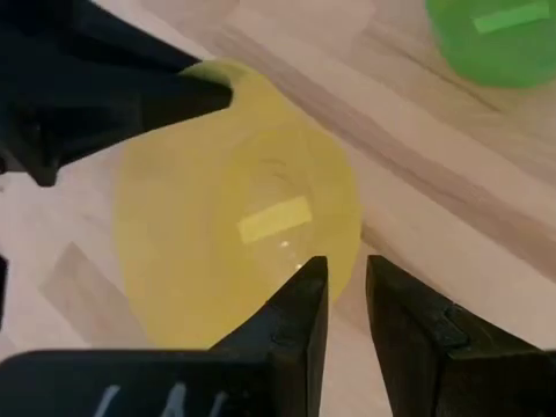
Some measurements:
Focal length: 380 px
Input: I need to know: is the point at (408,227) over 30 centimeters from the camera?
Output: no
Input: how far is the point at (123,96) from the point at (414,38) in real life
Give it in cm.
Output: about 20.1 centimeters
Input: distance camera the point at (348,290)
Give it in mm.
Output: about 239 millimeters
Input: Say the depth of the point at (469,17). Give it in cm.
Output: about 23.6 centimeters
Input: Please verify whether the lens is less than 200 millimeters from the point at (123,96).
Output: yes
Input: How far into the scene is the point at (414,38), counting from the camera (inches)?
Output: about 9.9 inches
